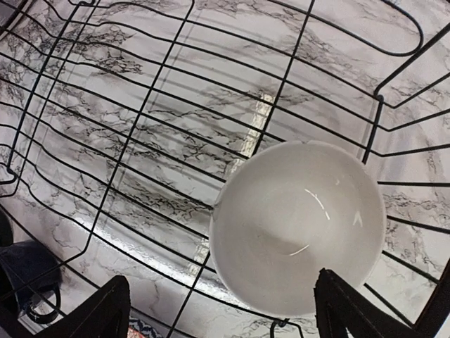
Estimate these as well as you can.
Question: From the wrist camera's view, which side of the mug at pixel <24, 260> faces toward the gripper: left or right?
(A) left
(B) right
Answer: (B) right

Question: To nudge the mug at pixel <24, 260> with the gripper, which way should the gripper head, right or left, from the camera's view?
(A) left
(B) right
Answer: (A) left

